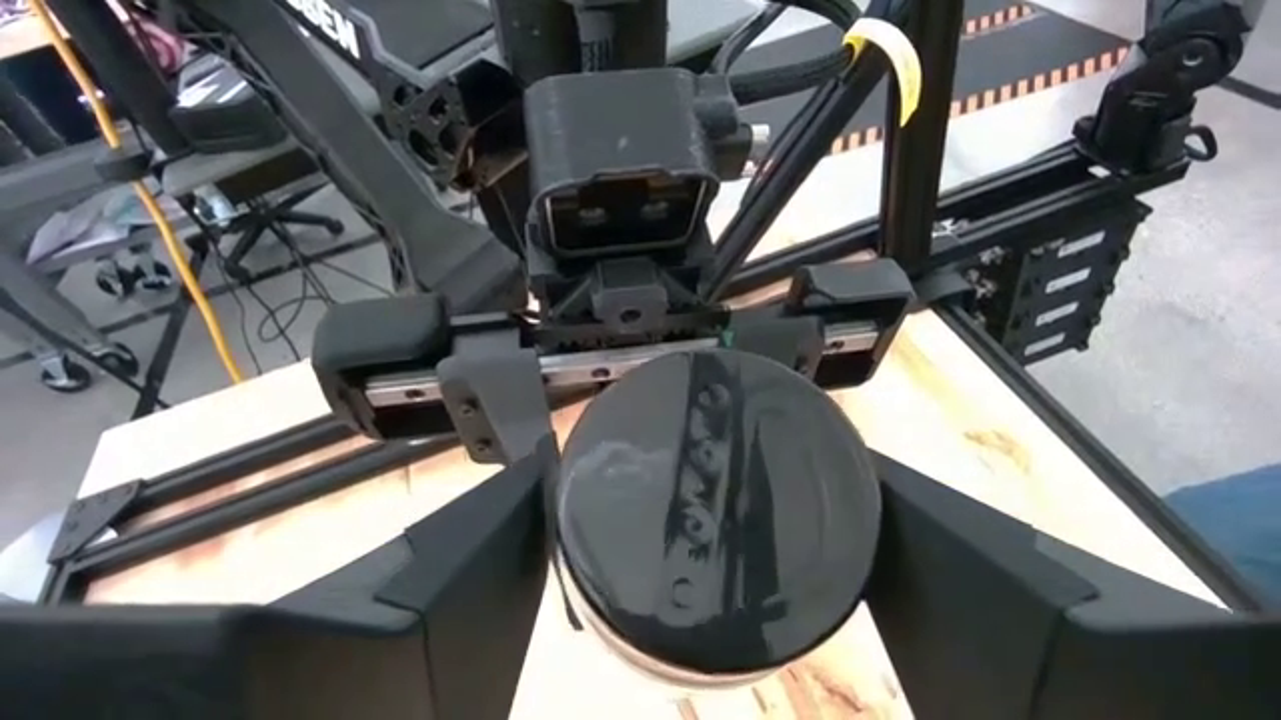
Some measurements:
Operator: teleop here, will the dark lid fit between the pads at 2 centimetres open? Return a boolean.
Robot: False
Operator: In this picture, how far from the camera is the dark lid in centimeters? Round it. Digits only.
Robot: 9
